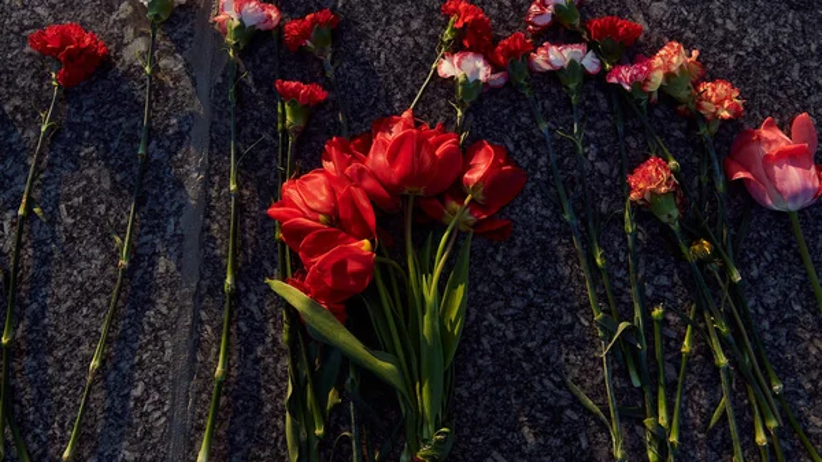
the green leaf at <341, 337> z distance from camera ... 38.1 inches
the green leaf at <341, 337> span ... 5.6 inches
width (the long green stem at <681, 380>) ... 0.2 inches
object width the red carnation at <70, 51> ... 2.5 inches
